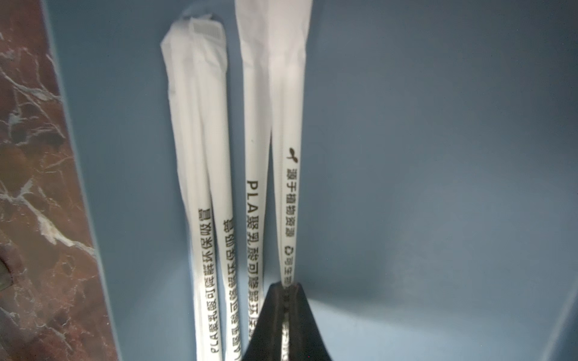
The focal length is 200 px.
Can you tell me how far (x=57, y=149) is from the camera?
142 millimetres

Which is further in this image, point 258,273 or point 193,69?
point 258,273

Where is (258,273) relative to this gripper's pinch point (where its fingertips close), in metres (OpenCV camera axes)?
(-0.014, -0.003, 0.014)

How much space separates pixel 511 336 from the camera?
83mm

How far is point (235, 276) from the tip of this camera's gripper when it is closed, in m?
0.036

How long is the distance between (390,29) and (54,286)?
30.8 cm

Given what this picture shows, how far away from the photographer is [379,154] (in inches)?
3.14

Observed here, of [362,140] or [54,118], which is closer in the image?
[362,140]

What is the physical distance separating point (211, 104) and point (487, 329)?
145mm

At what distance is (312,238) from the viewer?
98 millimetres

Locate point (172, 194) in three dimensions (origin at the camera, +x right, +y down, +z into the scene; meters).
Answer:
(-0.055, 0.008, 0.099)

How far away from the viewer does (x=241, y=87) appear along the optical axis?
8.2 centimetres

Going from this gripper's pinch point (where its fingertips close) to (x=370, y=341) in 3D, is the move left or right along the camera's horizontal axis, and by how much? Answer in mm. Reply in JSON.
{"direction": "right", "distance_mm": 43}

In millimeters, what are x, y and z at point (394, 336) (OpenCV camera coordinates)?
(54, 72, 98)

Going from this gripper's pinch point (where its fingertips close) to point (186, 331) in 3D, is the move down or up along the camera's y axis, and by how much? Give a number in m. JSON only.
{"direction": "down", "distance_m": 0.038}

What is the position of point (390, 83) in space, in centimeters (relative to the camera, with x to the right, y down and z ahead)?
(3.9, -3.2, 7.3)

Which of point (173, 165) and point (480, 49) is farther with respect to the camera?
point (173, 165)

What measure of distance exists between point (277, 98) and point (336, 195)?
0.149 ft

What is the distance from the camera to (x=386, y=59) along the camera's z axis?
7.2 centimetres

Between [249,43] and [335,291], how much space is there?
0.110 metres

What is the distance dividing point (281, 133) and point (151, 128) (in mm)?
54

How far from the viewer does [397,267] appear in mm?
90

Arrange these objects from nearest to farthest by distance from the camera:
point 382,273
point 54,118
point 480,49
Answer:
point 480,49
point 382,273
point 54,118

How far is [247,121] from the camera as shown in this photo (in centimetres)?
8.3

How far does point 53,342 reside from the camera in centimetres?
20.9

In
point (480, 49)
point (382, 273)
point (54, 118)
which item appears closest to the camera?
point (480, 49)

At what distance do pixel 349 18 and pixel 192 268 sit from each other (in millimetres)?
136
